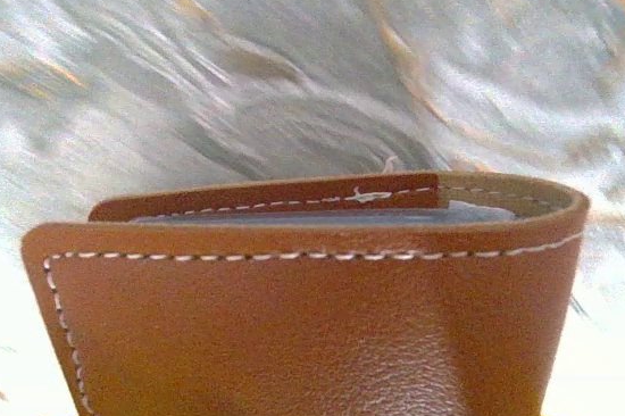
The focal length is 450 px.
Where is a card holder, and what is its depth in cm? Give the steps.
Pixel: (306, 358)
Opposite edges: (57, 355), (553, 355)
Apparent size = 553 - 57 = 496 px
Actual size ≈ 7.1 cm
Depth = focal length · actual size / apparent size = 450 · 7.1 / 496 = 6.4 cm
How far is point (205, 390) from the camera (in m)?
0.062
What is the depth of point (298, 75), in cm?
7.7
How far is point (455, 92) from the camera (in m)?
0.079
